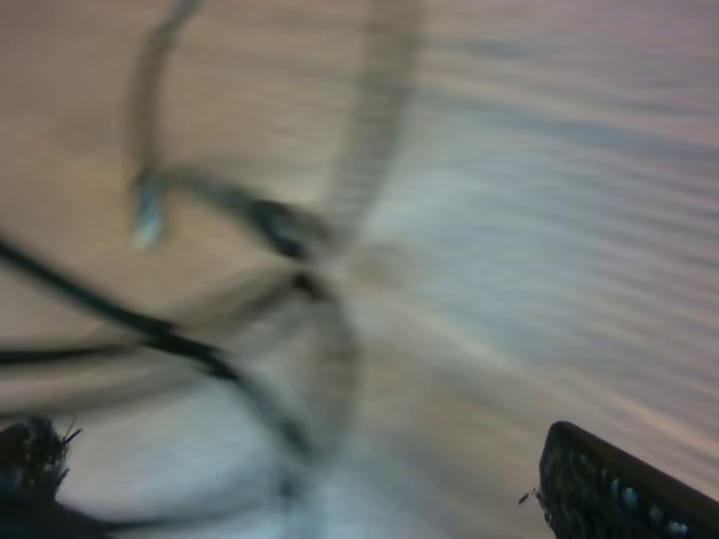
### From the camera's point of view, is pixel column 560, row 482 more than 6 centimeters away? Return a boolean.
true

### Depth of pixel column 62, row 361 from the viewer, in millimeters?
230 millimeters

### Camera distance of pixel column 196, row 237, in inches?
8.9 inches

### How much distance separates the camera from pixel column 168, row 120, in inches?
9.0 inches

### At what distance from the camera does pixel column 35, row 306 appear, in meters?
0.232 meters

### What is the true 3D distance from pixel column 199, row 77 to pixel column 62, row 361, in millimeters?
158 millimeters

